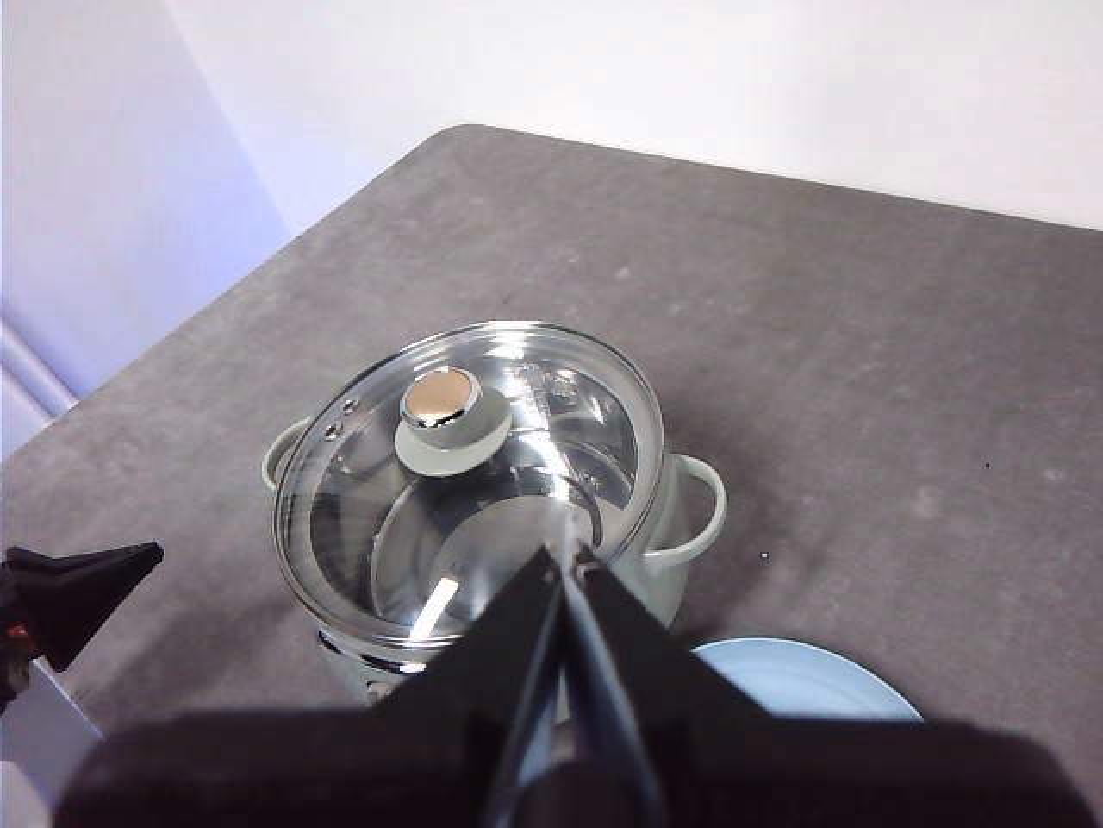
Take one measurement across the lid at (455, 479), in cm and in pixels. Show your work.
True span ≈ 23.9 cm
Edges: (283, 566), (647, 384)
Apparent span = sqrt((647 - 283)^2 + (566 - 384)^2) = 407 px
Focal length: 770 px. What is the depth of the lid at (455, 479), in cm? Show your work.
Depth = focal length * true span / apparent span = 770 * 23.9 / 407 = 45.2 cm
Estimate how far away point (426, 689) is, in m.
0.083
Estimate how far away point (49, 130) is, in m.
1.295
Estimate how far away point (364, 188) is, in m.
1.021
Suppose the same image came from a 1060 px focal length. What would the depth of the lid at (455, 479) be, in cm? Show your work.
Depth = focal length * true span / apparent span = 1060 * 23.9 / 407 = 62.2 cm
